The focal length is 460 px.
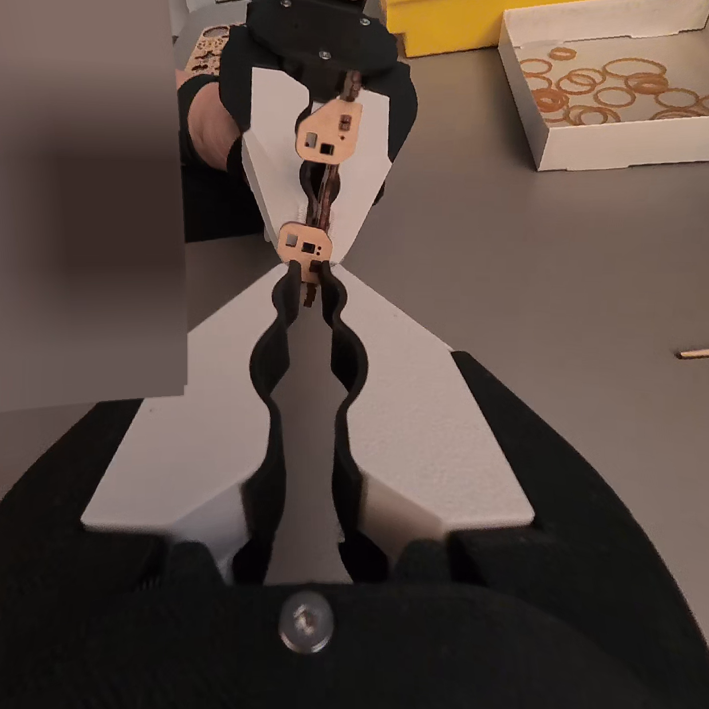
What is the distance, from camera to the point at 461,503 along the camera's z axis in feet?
0.234

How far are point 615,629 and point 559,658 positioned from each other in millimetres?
11

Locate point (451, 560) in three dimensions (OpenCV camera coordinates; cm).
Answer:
(1.2, 2.6, 6.7)

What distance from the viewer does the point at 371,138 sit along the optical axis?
0.186m

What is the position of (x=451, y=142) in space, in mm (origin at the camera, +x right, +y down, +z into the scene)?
(71, -166, 344)

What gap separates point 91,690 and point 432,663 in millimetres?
34

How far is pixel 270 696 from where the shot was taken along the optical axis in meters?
0.049

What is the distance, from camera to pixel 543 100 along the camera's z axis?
1.182 ft

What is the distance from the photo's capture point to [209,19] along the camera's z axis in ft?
1.701

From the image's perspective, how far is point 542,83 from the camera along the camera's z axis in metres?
0.373

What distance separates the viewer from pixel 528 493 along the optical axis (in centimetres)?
7.3

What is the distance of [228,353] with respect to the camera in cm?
9.3

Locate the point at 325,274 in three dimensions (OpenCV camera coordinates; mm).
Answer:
(-10, -25, 132)

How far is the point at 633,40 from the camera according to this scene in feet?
1.304

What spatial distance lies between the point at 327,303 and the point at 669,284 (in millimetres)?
222
